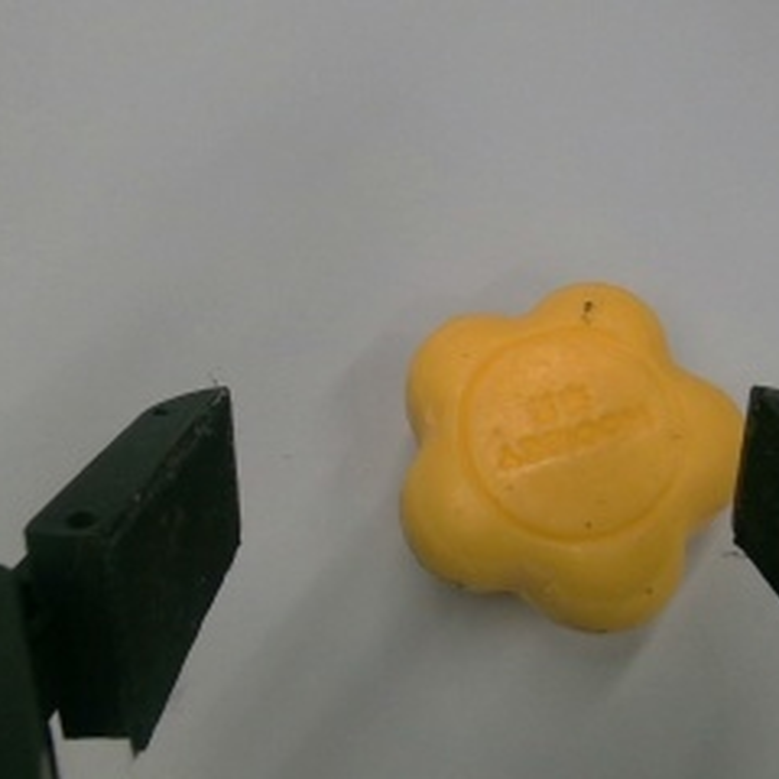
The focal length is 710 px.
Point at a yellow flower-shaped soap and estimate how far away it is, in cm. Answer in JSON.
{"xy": [572, 472], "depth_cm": 12.1}
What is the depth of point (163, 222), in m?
0.187
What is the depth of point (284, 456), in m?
0.162
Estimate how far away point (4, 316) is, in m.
0.180
